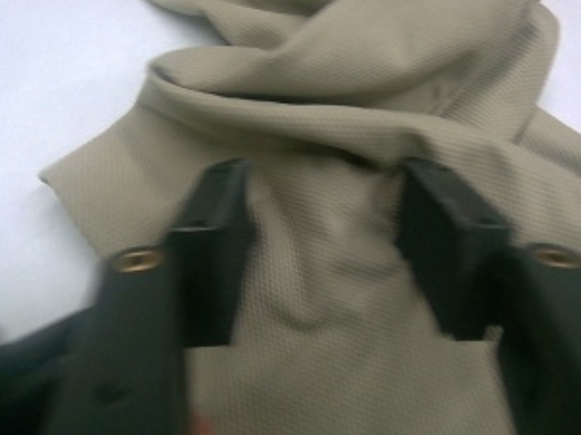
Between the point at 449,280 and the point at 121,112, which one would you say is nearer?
the point at 449,280

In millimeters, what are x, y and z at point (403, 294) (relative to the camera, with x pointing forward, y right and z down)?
(97, 27, 18)

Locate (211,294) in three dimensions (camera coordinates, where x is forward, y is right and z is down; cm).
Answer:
(7.7, -1.4, 1.4)

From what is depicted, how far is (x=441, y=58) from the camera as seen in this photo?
0.116 meters

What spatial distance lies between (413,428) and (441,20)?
0.107 m

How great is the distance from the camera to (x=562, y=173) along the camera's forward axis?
12.1 centimetres

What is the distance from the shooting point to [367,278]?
0.322ft

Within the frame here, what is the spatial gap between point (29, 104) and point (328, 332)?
0.107 metres

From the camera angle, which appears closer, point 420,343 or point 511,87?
point 420,343

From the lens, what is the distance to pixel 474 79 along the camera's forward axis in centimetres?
13.1

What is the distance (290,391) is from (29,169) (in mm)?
90

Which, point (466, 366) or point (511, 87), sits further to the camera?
point (511, 87)

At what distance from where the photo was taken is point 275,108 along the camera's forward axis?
104 mm

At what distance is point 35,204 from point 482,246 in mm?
107

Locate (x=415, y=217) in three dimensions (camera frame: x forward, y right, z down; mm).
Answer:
(94, 29, 0)

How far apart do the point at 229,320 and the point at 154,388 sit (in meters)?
0.030

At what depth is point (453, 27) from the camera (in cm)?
11.7

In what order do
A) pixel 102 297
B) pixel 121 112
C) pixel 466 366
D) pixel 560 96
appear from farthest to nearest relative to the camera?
pixel 560 96
pixel 121 112
pixel 466 366
pixel 102 297

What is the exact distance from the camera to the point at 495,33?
0.126 metres

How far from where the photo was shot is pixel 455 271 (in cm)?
7.7

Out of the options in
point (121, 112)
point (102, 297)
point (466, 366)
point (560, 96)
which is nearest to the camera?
point (102, 297)

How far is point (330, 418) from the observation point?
85 mm

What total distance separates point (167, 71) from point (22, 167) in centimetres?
4.7
